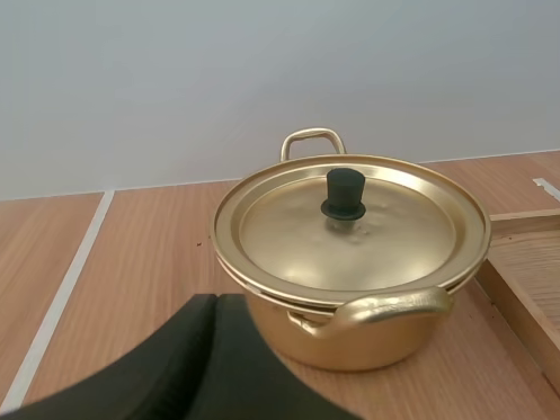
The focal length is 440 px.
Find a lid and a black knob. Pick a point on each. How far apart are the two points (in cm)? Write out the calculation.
Lid: at (327, 231), depth ≈ 25.8 cm
Black knob: at (346, 181), depth ≈ 25.9 cm
Offset across the image ≈ 3.1 cm
Depth offset = 25.9 - 25.8 = 0.1 cm
Straight-line distance = √(offset across the image² + depth offset²) = √(3.1² + 0.1²) = 3.1 cm
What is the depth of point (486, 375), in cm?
25.2
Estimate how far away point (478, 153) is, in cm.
48.8
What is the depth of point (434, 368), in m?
0.258
